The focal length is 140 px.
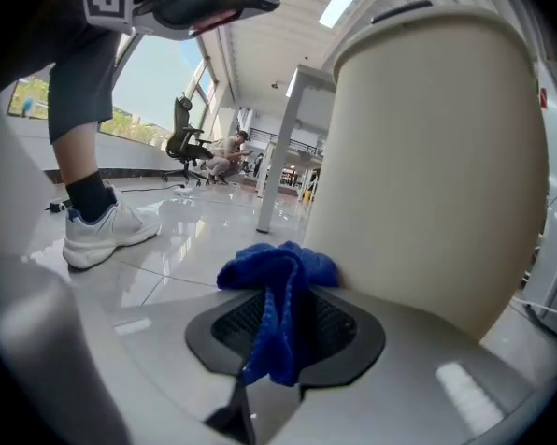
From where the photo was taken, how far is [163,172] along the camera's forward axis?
1.67 metres

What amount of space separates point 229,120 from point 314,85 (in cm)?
338.6

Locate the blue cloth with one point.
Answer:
[278, 276]

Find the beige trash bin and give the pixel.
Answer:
(435, 165)

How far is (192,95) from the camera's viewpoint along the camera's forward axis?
74.31 inches

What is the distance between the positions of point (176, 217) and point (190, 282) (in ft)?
1.34

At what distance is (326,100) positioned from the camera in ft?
1.78

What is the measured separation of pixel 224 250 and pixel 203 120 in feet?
12.63

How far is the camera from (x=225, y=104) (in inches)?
121.44

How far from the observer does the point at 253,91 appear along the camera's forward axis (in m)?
3.14

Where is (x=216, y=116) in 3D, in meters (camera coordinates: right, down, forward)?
(-1.553, -2.537, 2.786)

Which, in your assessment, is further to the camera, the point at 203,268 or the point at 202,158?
the point at 202,158

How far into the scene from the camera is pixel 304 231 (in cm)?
77.8

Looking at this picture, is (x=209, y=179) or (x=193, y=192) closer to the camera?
(x=193, y=192)

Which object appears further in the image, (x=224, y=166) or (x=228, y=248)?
(x=224, y=166)

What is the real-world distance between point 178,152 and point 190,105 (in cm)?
82.6

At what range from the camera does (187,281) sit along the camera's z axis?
239 millimetres

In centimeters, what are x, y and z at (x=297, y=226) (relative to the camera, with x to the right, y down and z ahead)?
(11.5, 2.6, 84.1)

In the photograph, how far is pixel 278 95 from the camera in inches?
124.76
